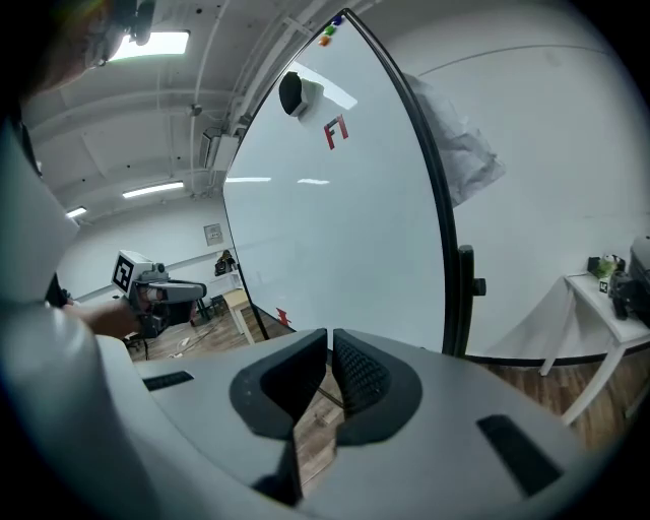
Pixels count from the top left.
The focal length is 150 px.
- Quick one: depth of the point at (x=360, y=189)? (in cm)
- 25.2 cm
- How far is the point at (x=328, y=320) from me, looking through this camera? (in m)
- 0.424 m
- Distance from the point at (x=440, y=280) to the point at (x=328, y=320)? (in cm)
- 31.8 cm
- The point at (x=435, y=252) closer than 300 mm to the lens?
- yes
